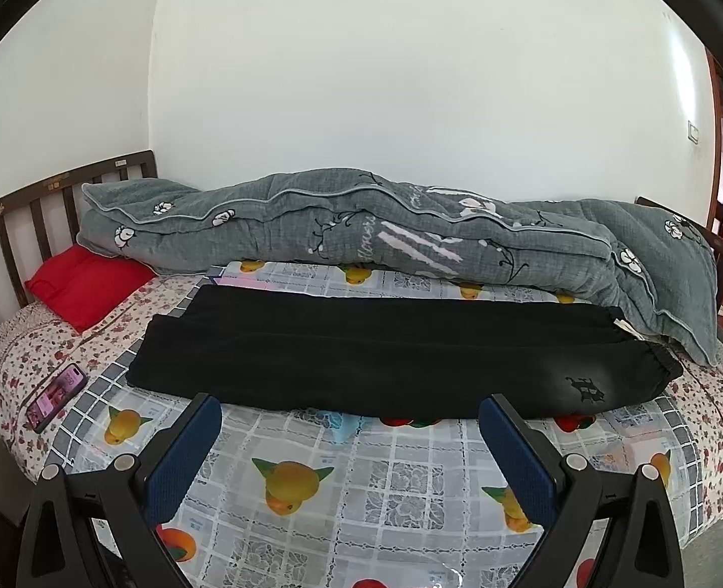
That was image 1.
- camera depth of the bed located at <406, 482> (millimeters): 276
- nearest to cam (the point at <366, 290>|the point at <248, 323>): point at <248, 323>
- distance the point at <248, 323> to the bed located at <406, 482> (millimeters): 369
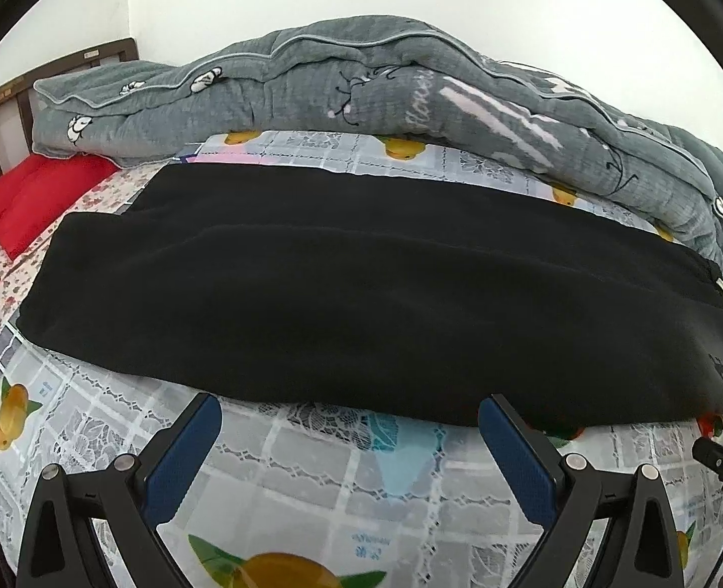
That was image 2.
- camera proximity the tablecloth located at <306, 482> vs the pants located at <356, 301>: tablecloth
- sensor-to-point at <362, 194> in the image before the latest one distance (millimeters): 671
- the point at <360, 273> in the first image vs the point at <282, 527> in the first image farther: point at <360, 273> in the first image
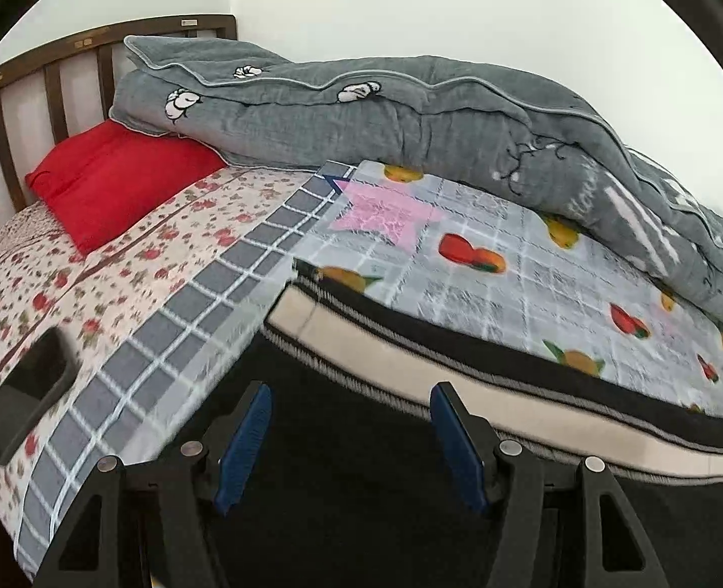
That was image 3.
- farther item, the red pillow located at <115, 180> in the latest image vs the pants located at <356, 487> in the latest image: red pillow
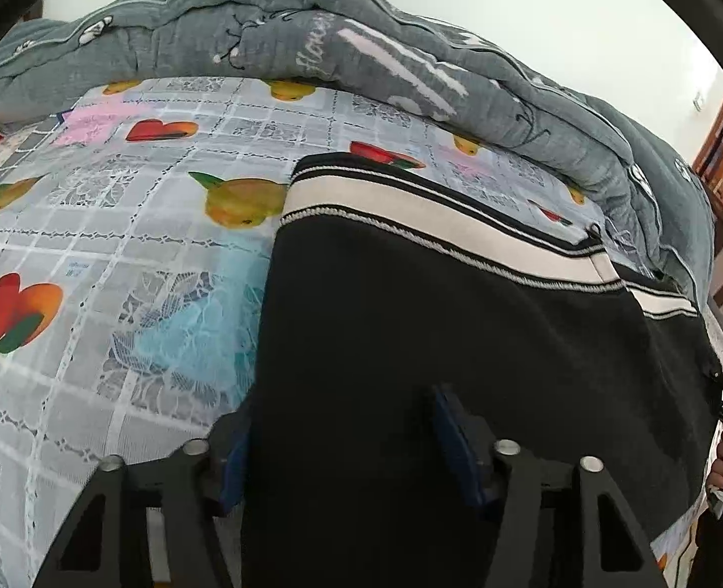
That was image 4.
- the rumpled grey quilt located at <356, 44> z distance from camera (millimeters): 281
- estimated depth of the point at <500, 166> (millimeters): 393
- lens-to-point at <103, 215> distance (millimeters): 142
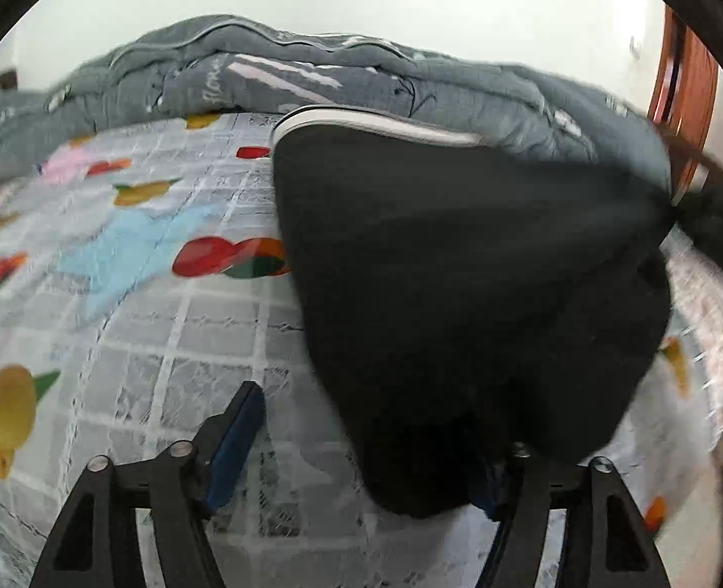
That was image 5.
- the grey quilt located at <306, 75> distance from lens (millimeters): 374
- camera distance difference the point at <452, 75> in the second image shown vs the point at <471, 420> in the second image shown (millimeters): 196
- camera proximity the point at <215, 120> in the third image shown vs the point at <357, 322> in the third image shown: point at <357, 322> in the third image shown
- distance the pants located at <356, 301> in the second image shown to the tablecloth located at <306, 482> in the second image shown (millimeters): 108
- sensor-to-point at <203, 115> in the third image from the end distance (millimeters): 385
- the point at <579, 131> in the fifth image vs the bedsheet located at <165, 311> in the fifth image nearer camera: bedsheet located at <165, 311> in the fifth image
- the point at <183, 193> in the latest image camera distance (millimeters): 241
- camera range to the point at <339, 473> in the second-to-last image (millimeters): 89
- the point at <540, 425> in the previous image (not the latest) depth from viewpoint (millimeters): 118
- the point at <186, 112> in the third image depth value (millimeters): 376
